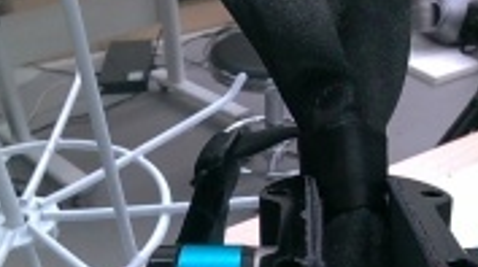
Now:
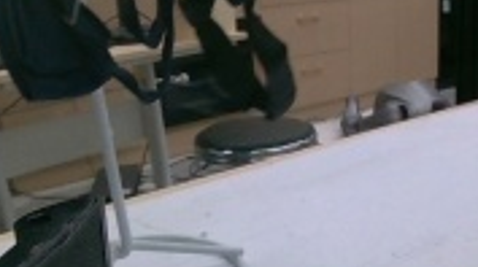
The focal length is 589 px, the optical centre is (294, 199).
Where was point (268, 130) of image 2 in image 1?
hidden
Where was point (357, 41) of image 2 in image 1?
out of view
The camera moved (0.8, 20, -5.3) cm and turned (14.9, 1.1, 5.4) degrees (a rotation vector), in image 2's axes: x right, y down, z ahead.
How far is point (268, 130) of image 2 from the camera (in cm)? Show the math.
Match in image 1: hidden, so can't triangulate
Estimated depth ~ 152.6 cm
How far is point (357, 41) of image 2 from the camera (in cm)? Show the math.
Match in image 1: out of view, so can't triangulate
Estimated depth ~ 323.5 cm
